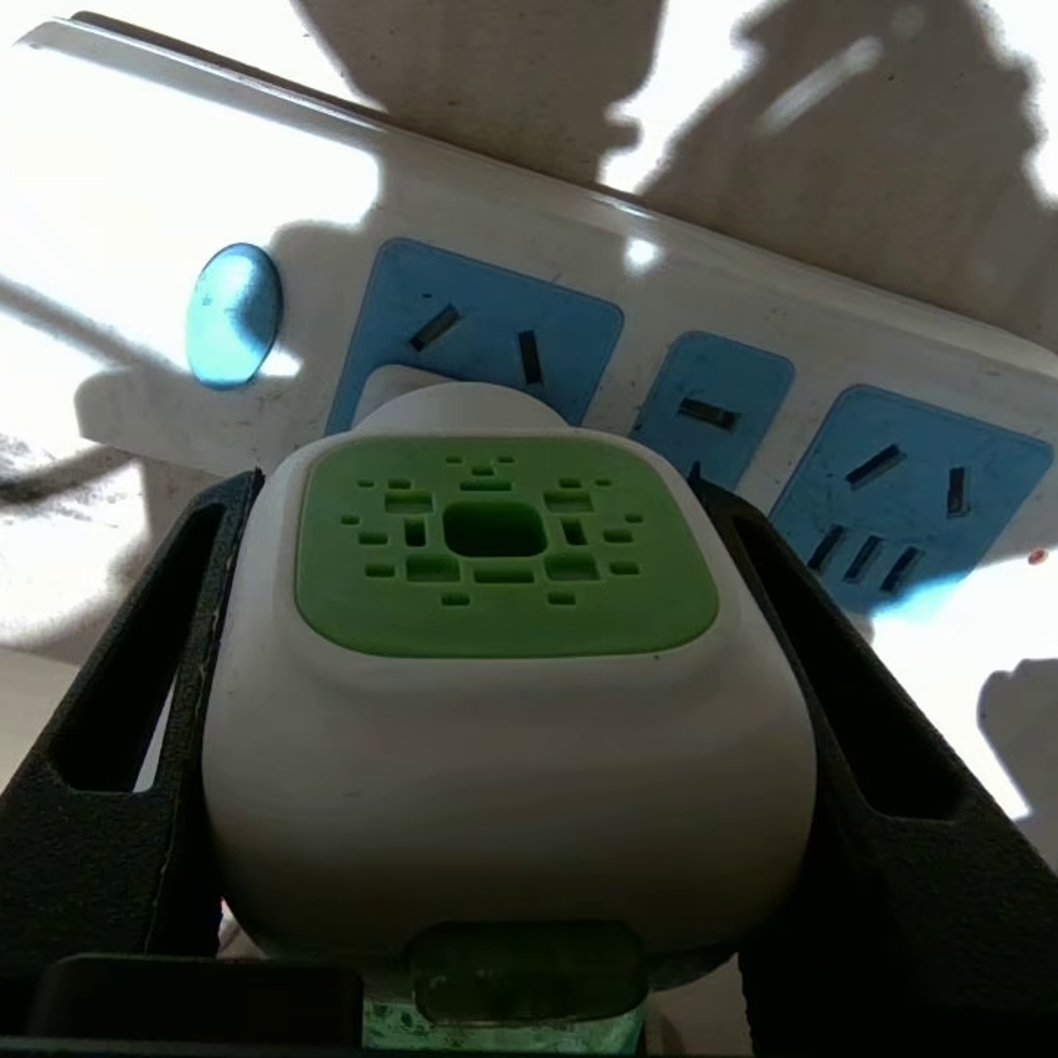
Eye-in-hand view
Seen from behind a backlit sign showing this photo, does the power strip appear to the left or right of the small round blue button at 229,296?
=> left
In standard image coordinates, is the x value of the small round blue button at 229,296 greater than half the image width?
=> no
If x were measured leftward from the right edge, which of the power strip and the image centre would have the higher x, the object or the centre?
=> the centre
